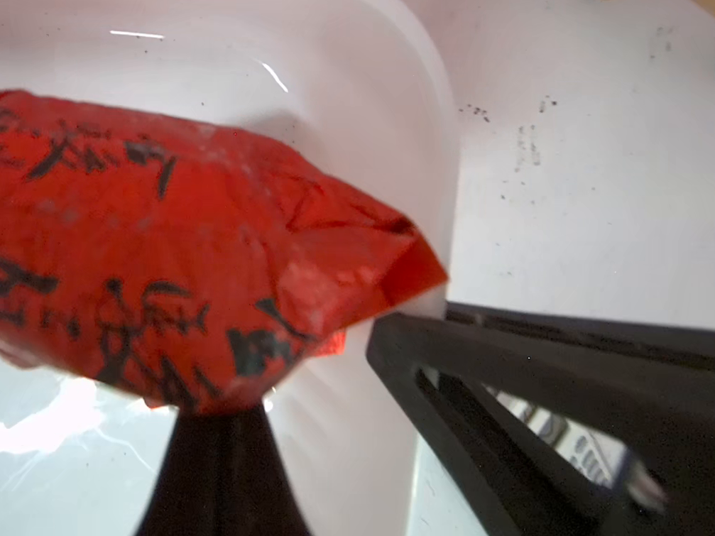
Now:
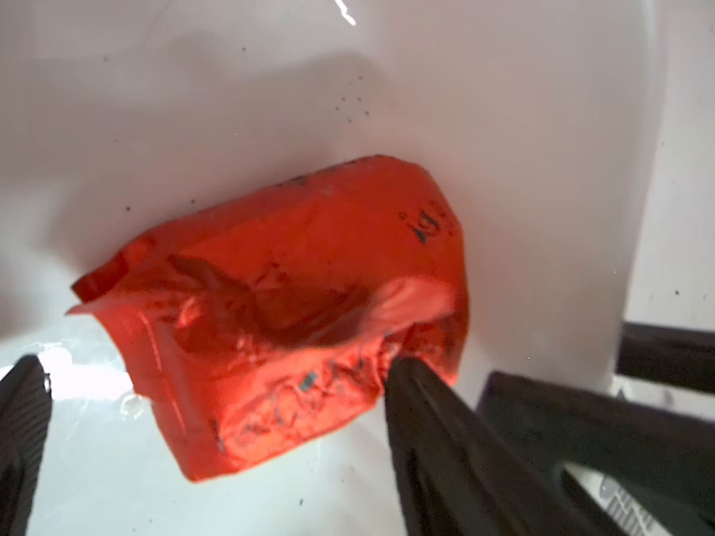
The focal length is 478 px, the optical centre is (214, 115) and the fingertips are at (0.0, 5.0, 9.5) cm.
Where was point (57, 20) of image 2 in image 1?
[72, 75]
